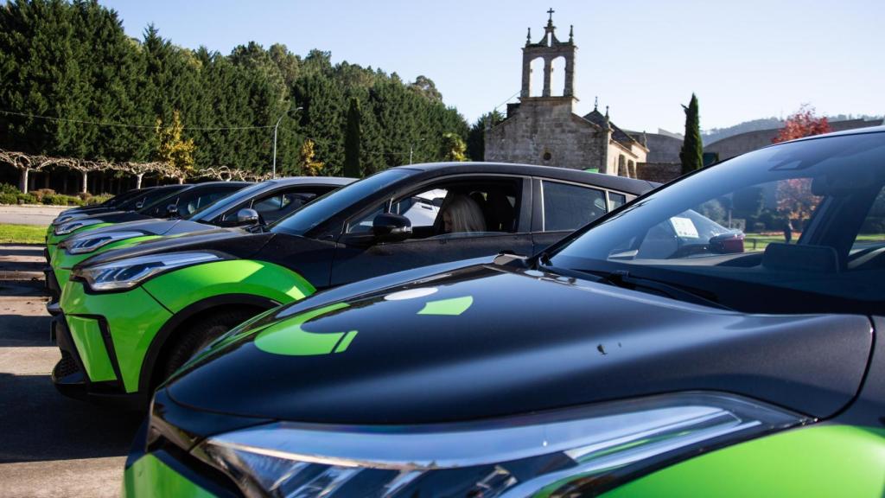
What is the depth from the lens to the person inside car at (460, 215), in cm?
474.6
